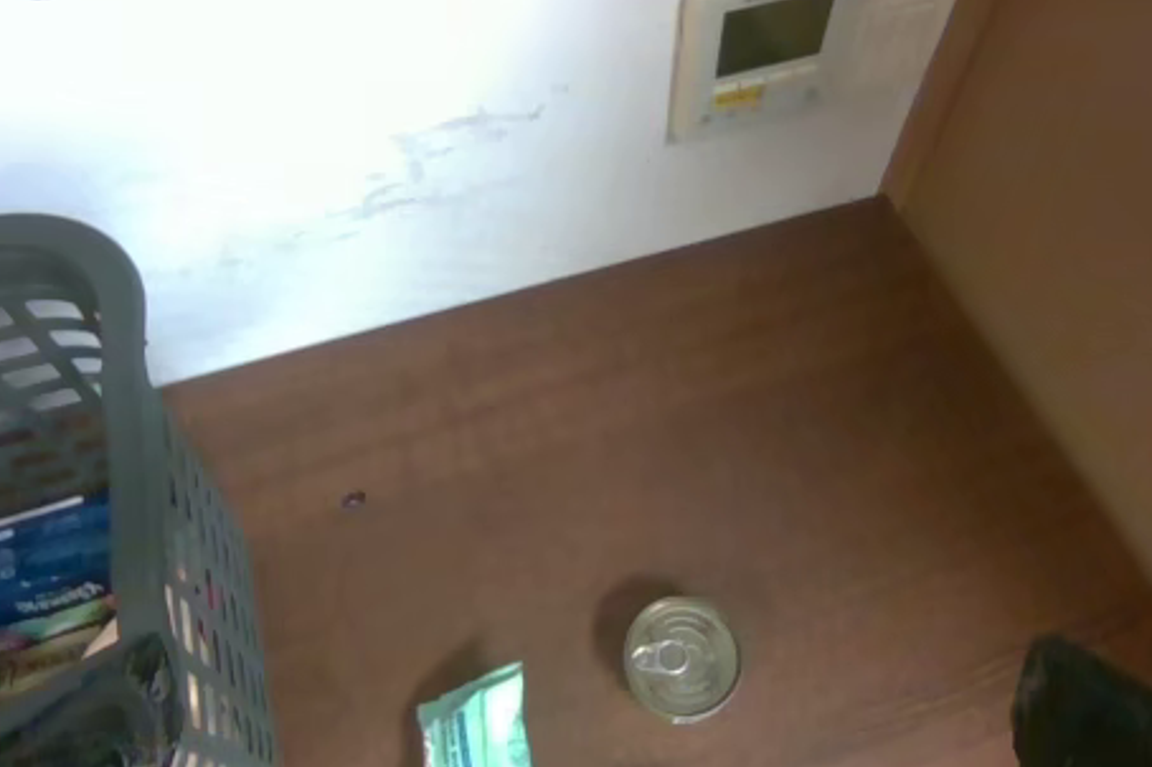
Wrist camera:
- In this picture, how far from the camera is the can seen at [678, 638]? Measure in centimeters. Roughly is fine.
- 53 cm
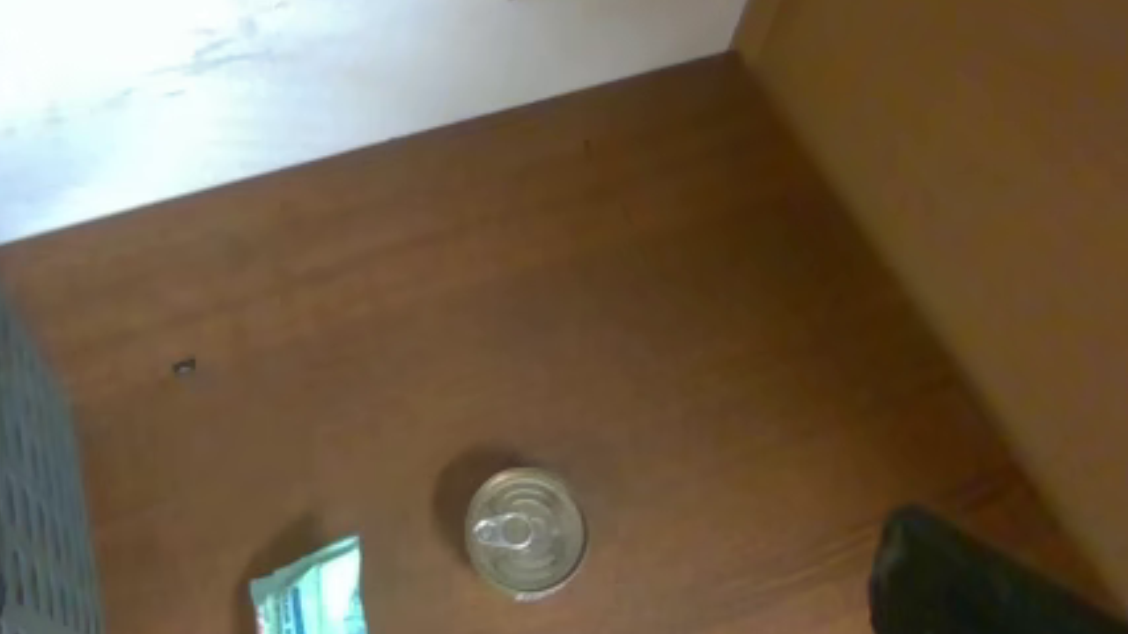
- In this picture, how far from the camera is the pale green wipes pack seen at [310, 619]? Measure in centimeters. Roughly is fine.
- 49 cm
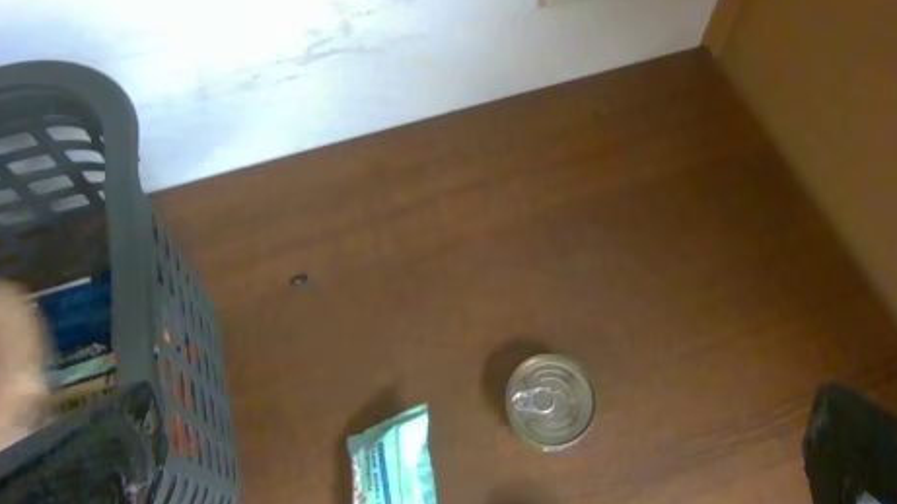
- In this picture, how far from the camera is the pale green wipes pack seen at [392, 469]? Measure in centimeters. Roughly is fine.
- 48 cm
